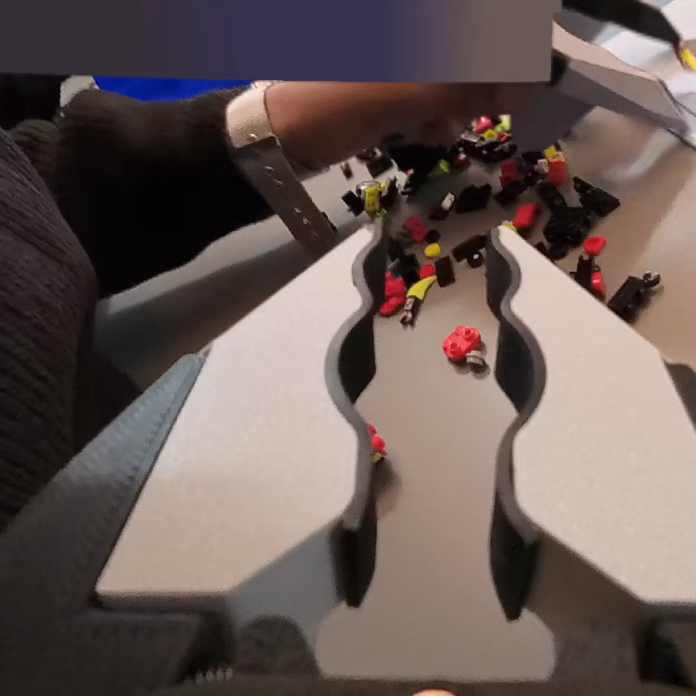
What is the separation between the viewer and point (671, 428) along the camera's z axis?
0.078 metres

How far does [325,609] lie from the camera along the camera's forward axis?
0.261 ft

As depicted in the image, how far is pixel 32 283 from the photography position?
0.248 m

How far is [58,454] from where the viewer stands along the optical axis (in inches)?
9.55

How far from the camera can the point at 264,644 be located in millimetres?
63

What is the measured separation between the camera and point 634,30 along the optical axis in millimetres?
290

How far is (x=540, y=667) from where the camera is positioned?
0.180m
